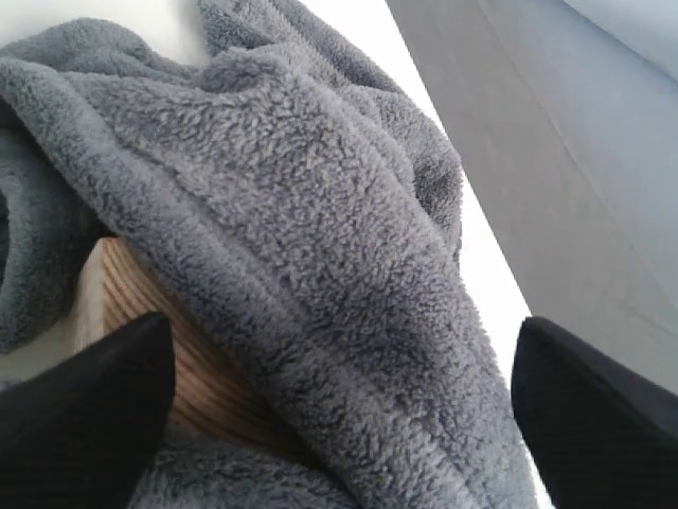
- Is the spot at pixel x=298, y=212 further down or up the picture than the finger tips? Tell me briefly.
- The spot at pixel x=298, y=212 is further up in the picture.
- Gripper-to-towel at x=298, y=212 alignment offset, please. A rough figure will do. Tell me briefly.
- Shift 1 centimetre left and 3 centimetres up.
